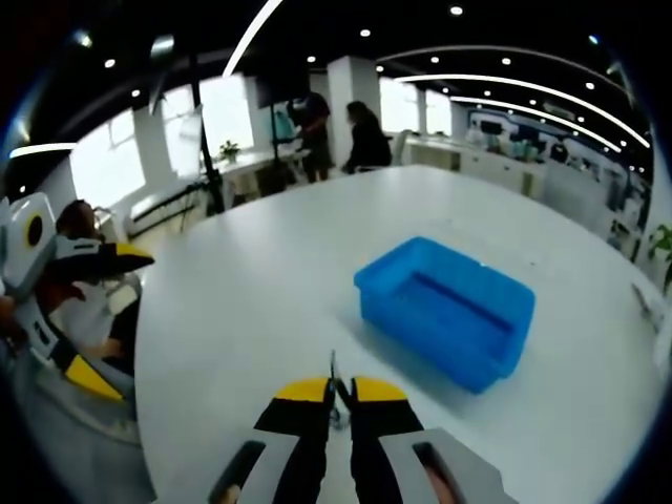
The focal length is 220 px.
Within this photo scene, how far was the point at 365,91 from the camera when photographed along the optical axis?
2894 mm

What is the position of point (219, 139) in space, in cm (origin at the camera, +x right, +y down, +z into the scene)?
(-211.2, -227.6, 306.4)

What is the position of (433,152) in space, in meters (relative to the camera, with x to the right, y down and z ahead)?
(1.471, -1.787, 2.925)

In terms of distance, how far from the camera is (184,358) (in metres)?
0.20

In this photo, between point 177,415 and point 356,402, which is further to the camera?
point 177,415

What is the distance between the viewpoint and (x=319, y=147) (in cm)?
222.2

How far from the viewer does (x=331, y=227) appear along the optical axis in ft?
1.43

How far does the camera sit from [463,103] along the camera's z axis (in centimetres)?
411.7

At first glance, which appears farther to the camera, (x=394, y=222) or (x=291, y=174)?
(x=291, y=174)

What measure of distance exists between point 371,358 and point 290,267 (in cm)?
19.1

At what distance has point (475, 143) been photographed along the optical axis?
384.2 cm

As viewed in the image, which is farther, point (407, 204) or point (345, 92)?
point (345, 92)

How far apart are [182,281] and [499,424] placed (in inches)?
18.80

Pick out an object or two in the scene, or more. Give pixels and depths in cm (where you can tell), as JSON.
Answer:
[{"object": "thin metal tweezers", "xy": [334, 368]}, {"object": "blue container", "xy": [445, 303], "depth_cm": 24.2}]

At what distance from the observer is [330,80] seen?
2.92m

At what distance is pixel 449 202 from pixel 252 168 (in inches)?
69.10

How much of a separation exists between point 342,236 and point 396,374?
0.27 m

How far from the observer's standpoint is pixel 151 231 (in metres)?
2.83
